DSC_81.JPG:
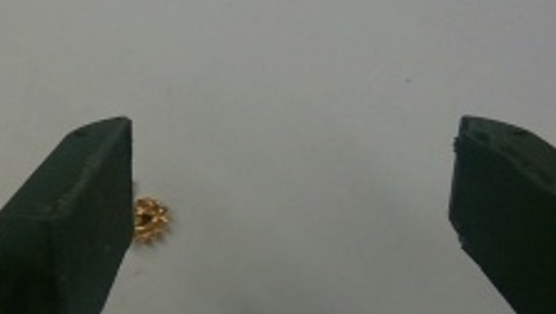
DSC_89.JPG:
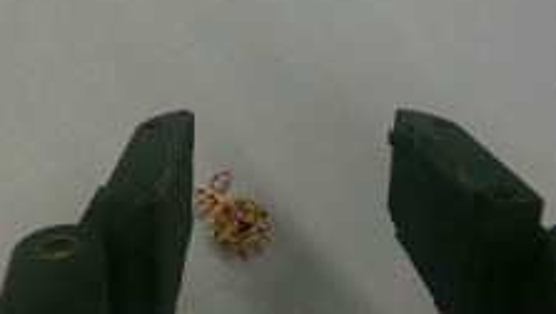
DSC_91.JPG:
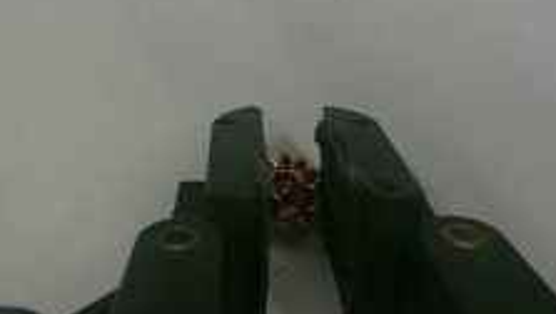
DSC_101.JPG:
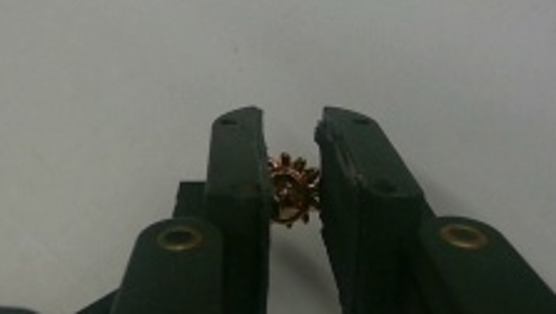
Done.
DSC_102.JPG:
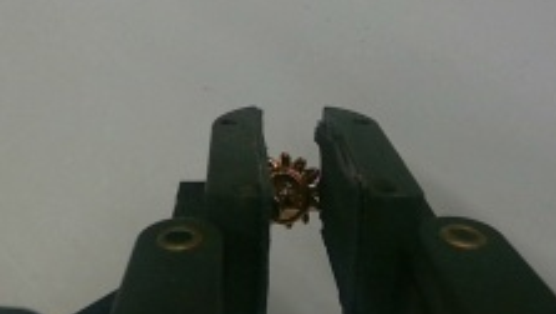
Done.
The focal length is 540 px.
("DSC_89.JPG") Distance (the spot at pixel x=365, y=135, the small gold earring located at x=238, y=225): 0.044 m
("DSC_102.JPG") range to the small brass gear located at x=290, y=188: 0.102 m
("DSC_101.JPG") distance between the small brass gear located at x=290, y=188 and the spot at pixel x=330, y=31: 0.067 m
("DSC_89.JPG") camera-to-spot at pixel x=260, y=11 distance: 0.165 m
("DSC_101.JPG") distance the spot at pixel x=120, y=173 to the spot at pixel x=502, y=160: 0.096 m
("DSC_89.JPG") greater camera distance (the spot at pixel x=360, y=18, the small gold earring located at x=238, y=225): the spot at pixel x=360, y=18
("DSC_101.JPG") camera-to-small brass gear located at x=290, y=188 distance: 0.102 m
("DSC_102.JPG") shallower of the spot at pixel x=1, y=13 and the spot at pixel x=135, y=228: the spot at pixel x=135, y=228
